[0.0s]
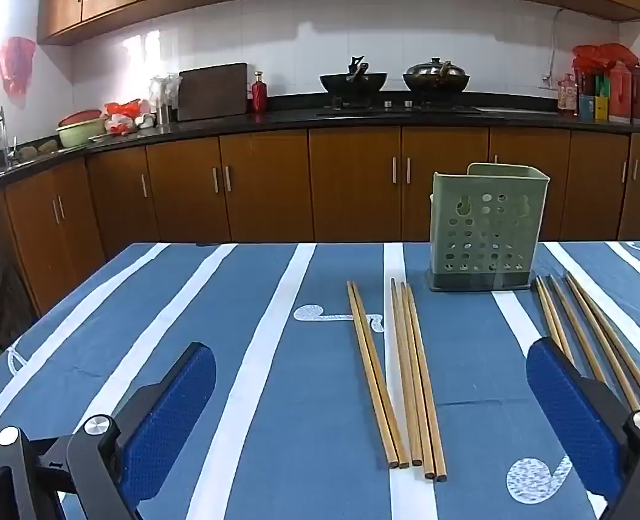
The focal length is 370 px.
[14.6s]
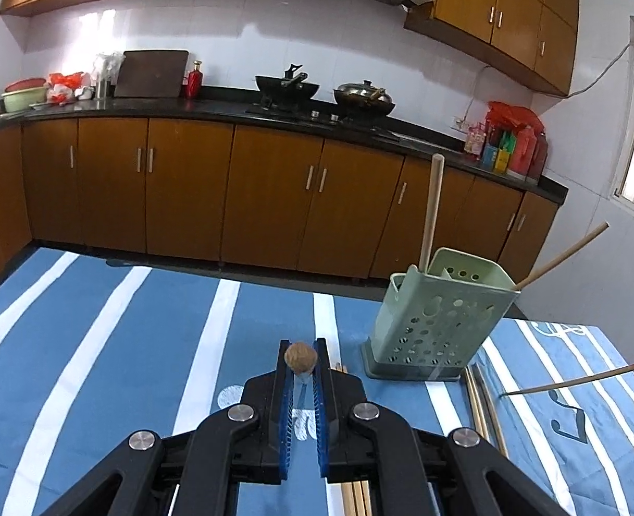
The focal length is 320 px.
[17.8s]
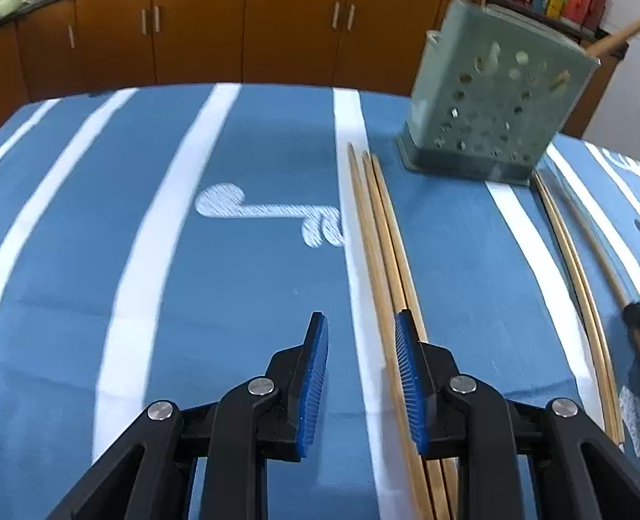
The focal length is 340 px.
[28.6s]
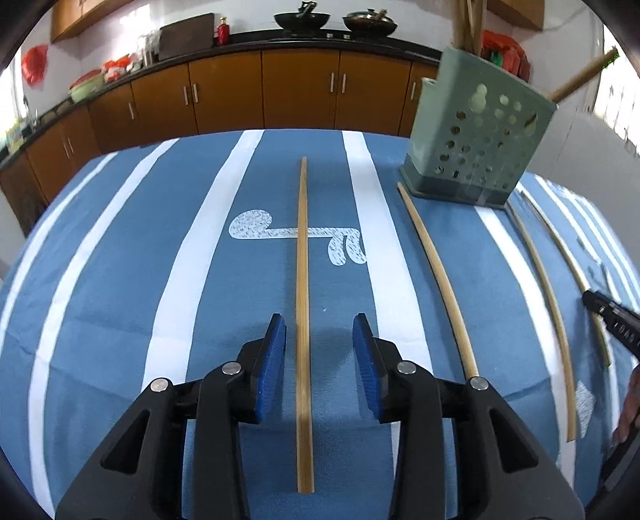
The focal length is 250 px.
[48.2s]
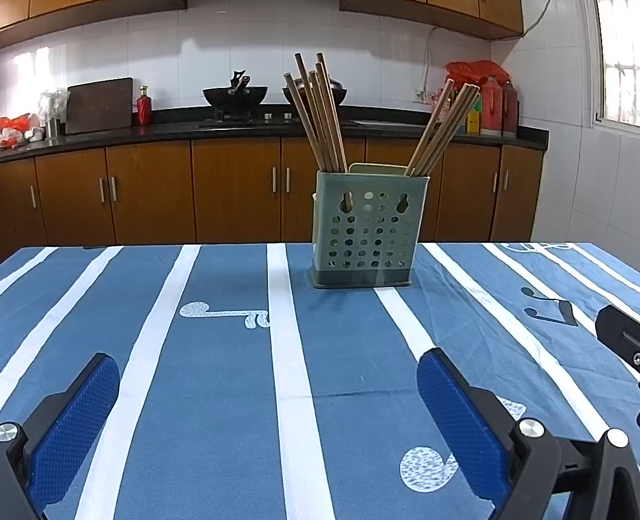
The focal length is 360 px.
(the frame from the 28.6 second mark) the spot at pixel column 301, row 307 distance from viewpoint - 0.138m
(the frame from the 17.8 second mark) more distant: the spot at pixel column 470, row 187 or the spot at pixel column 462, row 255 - the spot at pixel column 470, row 187
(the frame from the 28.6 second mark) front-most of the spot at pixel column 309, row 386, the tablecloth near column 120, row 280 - the spot at pixel column 309, row 386
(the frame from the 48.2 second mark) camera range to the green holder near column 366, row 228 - 0.431m
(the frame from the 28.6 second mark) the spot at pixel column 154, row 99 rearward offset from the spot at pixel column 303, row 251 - 0.745m
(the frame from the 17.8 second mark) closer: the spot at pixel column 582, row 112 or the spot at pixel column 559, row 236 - the spot at pixel column 559, row 236
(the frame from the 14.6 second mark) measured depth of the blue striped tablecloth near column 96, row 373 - 0.251m
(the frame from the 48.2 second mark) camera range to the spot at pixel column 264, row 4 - 1.675m
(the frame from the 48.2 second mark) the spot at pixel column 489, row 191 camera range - 1.806m
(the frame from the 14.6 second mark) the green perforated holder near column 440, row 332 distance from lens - 0.318m
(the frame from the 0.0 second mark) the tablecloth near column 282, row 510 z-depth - 0.203m
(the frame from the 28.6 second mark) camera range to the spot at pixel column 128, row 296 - 0.132m
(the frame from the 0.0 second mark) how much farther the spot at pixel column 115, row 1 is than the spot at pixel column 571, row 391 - 1.356m
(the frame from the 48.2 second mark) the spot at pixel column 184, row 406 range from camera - 0.251m
